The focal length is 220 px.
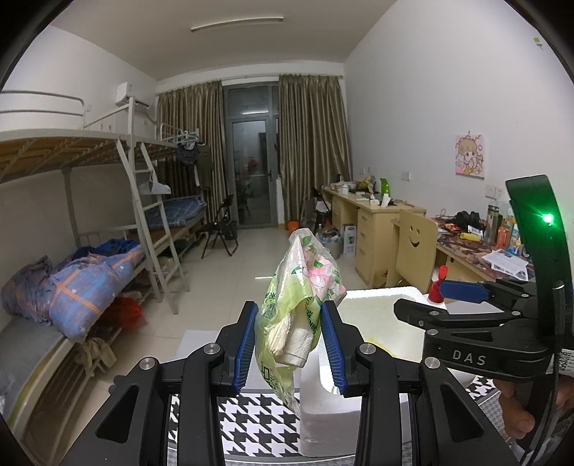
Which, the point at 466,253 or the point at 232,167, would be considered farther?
the point at 232,167

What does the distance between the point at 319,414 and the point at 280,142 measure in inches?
145.69

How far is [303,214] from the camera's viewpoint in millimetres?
3497

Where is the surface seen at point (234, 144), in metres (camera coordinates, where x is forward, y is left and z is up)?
(3.414, 0.926, 1.795)

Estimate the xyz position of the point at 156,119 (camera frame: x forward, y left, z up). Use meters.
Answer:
(2.884, 2.345, 2.301)

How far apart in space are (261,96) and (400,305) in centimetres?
404.4

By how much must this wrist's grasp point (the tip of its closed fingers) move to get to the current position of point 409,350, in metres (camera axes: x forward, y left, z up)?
(0.121, -0.168, -0.106)

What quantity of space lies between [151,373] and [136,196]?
5.511 ft

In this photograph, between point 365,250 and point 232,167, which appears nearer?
point 365,250

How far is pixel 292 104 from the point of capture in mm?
3074

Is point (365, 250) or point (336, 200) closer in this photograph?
point (365, 250)

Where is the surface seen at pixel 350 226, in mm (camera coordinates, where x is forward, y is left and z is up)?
(2473, -709, 271)

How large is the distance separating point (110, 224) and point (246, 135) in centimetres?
256.6

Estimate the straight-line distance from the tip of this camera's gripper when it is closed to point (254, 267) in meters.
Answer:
2.365

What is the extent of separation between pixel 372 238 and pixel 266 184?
2457mm

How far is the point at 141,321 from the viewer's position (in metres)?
1.490

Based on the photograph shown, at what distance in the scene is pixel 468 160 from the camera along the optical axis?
1069mm

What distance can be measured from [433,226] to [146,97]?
4.262m

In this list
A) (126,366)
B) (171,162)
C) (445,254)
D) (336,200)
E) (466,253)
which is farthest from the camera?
(171,162)

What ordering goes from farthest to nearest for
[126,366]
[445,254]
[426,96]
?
[426,96] → [126,366] → [445,254]

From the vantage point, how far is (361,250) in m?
2.033

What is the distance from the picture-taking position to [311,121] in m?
3.193

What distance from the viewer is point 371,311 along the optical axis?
0.281m

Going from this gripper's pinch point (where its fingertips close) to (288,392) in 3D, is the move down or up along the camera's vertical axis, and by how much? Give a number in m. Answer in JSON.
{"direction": "down", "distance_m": 0.042}

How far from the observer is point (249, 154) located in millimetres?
3497

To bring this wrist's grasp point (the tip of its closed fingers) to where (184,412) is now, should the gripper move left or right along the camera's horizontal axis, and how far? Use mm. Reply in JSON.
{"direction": "left", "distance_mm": 30}

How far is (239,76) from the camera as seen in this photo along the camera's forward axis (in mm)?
2819
